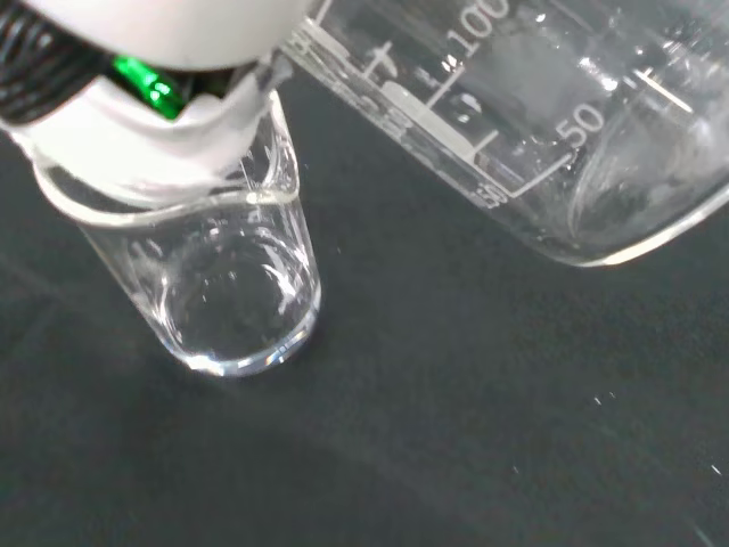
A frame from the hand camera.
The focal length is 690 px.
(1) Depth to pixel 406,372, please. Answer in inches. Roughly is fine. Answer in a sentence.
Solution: Looking through the camera, pixel 406,372 is about 10 in away.
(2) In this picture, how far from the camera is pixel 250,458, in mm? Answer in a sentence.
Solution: In this image, the depth of pixel 250,458 is roughly 235 mm.
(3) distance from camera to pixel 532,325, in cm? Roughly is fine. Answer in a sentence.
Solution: The z-distance from the camera to pixel 532,325 is 26 cm.
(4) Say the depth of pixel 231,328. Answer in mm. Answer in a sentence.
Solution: The camera is separated from pixel 231,328 by 256 mm.
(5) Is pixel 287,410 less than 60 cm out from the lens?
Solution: Yes
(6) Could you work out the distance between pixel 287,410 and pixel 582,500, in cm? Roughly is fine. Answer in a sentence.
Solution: The real-world distance between pixel 287,410 and pixel 582,500 is approximately 10 cm.
